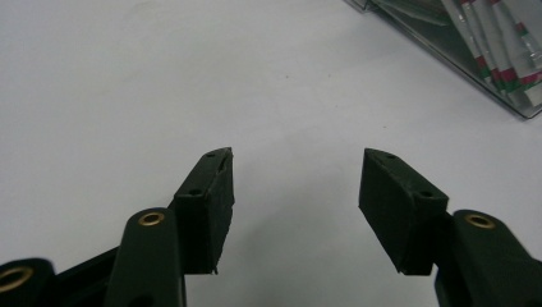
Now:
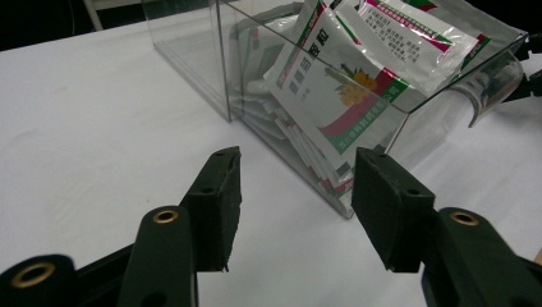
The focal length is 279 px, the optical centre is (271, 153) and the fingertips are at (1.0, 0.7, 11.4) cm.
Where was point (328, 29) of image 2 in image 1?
out of view
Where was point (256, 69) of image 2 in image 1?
out of view
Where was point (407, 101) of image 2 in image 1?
out of view
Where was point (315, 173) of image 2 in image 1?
[486, 64]
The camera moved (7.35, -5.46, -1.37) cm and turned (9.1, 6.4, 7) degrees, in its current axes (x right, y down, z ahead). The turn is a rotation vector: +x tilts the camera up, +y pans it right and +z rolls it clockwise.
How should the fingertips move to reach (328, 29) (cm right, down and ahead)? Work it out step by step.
In image 1: out of view, so can't triangulate
Depth by eye ~ 13.8 cm
Right of the camera = (x - centre x) * depth / focal length = (328 - 271) * 13.8 / 279 = 2.8 cm
Down from the camera = (y - centre y) * depth / focal length = (29 - 153) * 13.8 / 279 = -6.1 cm
Offset = (right, down, depth) - fingertips = (2.8, -6.1, 13.8) - (1.0, 0.7, 11.4) = (1.8, -6.8, 2.4) cm
Would the fingertips close on that exact spot? no
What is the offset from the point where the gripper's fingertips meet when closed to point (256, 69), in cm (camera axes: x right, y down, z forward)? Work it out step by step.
In image 1: out of view, so can't triangulate
Depth by eye ~ 19.7 cm
Right of the camera = (x - centre x) * depth / focal length = (256 - 271) * 19.7 / 279 = -1.1 cm
Down from the camera = (y - centre y) * depth / focal length = (69 - 153) * 19.7 / 279 = -5.9 cm
Offset = (right, down, depth) - fingertips = (-1.1, -5.9, 19.7) - (1.0, 0.7, 11.4) = (-2.1, -6.6, 8.3) cm
Would the fingertips close on that exact spot? no
